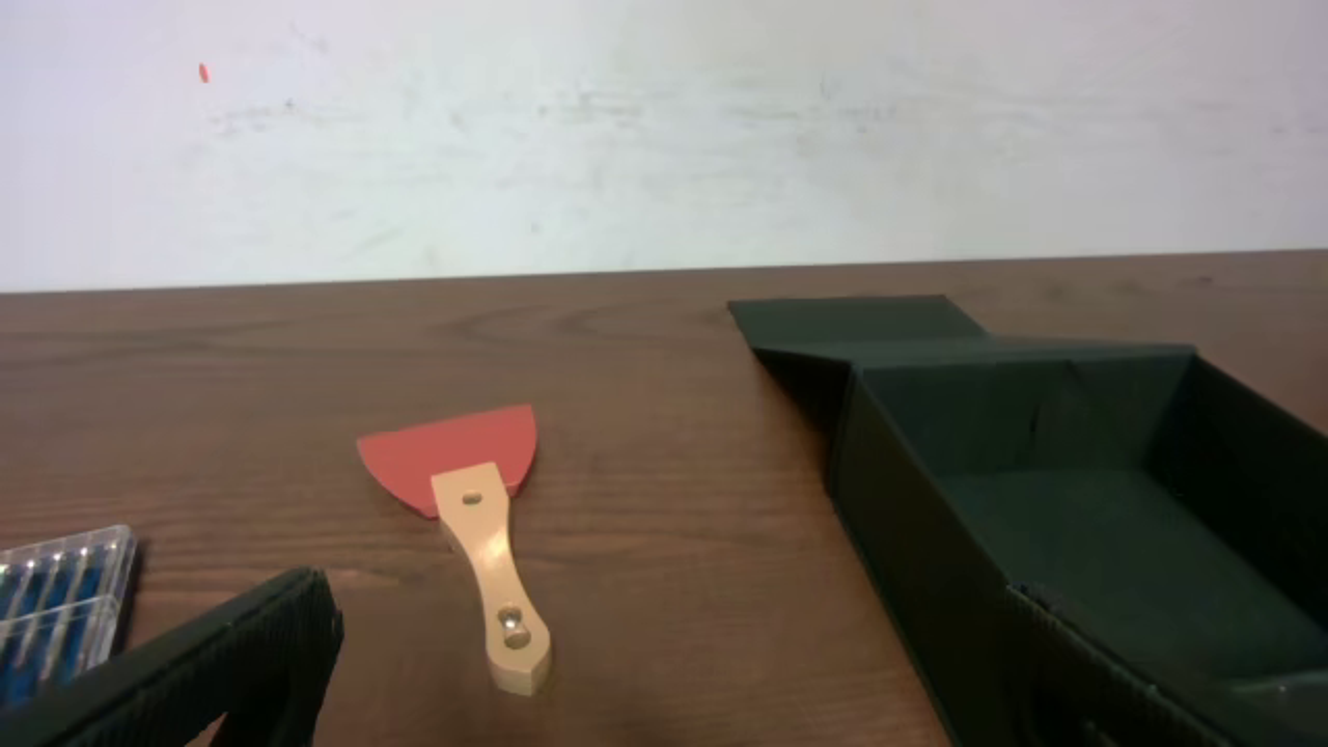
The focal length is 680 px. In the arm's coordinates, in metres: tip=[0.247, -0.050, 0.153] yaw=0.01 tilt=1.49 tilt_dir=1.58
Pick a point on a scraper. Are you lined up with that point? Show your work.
Scraper: at (474, 521)
Spot straight below the gripper: below the picture
Gap right in the picture ≈ -0.085 m
Gap up in the picture ≈ 0.176 m
Picture right, in the arm's axes = (cos(yaw), sin(yaw)) = (cos(0.01), sin(0.01)) = (1.000, 0.010)
Picture up, in the arm's axes = (-sin(yaw), cos(yaw)) = (-0.010, 1.000)
Move = gap right × picture right + gap up × picture up = -0.085 × (1.000, 0.010) + 0.176 × (-0.010, 1.000) = (-0.087, 0.175) m
New position = tip + move = (0.247, -0.050) + (-0.087, 0.175) = (0.160, 0.125) m
Length of the move = √((-0.087)² + 0.175²) = 0.195 m
Lined up (within 0.02 m)? 0.195 ≥ 0.02, so no
